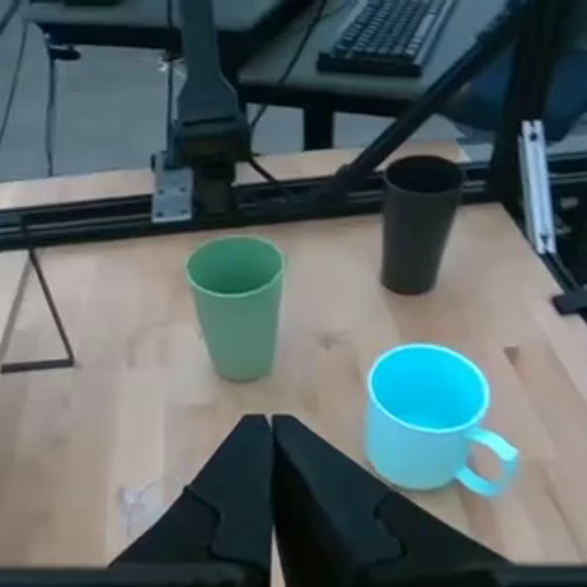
Which sits closer to the frame's left border: the mug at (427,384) or the green cup? the green cup
After a left-right flip of the picture, where would the mug sit relative to the green cup: left or right? left
Assuming grippers parked at each side edge of the image and the closer one picks things up, will the left gripper pick up the black tumbler? no
Looking from the bottom of the picture upward, is the mug seen earlier than the green cup? yes
